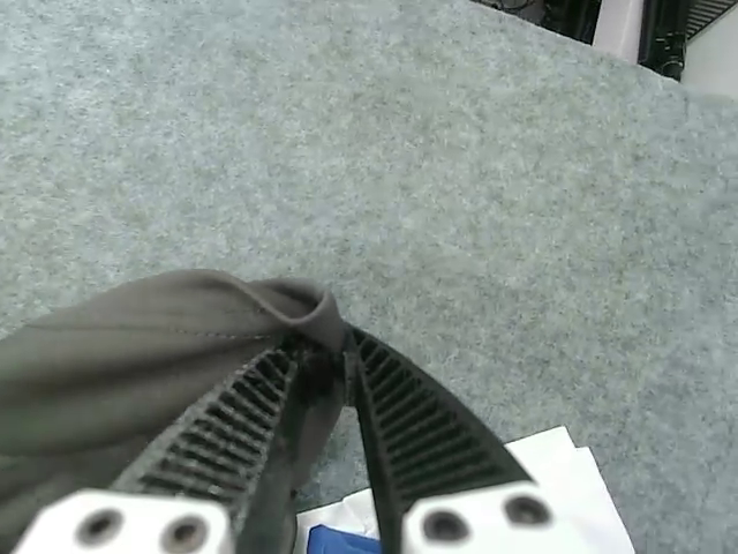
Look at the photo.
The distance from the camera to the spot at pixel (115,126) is 23.3 centimeters.
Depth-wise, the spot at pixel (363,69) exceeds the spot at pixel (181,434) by 16.0 centimeters.
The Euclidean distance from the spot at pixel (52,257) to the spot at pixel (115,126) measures 6.4 centimeters.
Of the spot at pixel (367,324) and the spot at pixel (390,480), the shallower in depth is the spot at pixel (390,480).
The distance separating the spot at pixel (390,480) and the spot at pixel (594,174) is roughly 21.9 centimeters.
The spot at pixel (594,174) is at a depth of 25.9 centimeters.
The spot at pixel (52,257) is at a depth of 21.9 centimeters.
